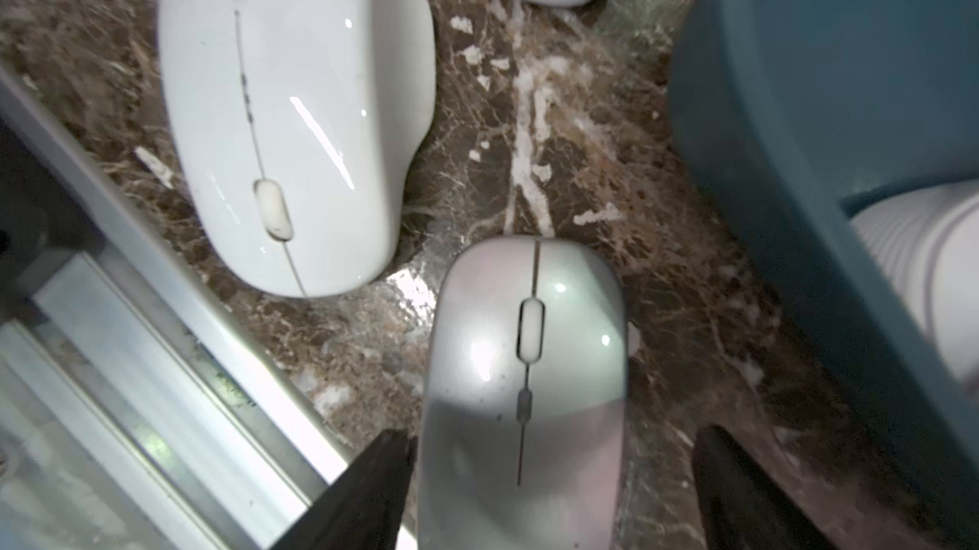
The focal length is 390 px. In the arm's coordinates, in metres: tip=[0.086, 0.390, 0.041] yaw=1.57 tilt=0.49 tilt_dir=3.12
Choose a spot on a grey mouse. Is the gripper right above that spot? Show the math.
Grey mouse: pixel (522, 427)
Spot straight below the gripper: (549, 434)
Gap right in the image ≈ -0.007 m
Gap up in the image ≈ 0.001 m
Image right, in the arm's axes = (cos(yaw), sin(yaw)) = (cos(1.57), sin(1.57)) = (0.001, 1.000)
Image up, in the arm's axes = (-sin(yaw), cos(yaw)) = (-1.000, 0.001)
Move = gap right × image right + gap up × image up = -0.007 × (0.001, 1.000) + 0.001 × (-1.000, 0.001) = (-0.001, -0.007) m
New position = tip + move = (0.086, 0.390) + (-0.001, -0.007) = (0.085, 0.383) m
Distance to move = √((-0.001)² + (-0.007)²) = 0.007 m
Lined up (within 0.02 m)? 0.007 < 0.02, so yes
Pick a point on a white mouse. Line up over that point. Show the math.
White mouse: pixel (297, 32)
Spot straight below the gripper: (549, 434)
Gap right in the image ≈ -0.061 m
Gap up in the image ≈ 0.094 m
Image right, in the arm's axes = (cos(yaw), sin(yaw)) = (cos(1.57), sin(1.57)) = (0.001, 1.000)
Image up, in the arm's axes = (-sin(yaw), cos(yaw)) = (-1.000, 0.001)
Move = gap right × image right + gap up × image up = -0.061 × (0.001, 1.000) + 0.094 × (-1.000, 0.001) = (-0.094, -0.061) m
New position = tip + move = (0.086, 0.390) + (-0.094, -0.061) = (-0.008, 0.329) m
Distance to move = √((-0.094)² + (-0.061)²) = 0.112 m
Already lined up (within 0.02 m)? 0.112 ≥ 0.02, so no
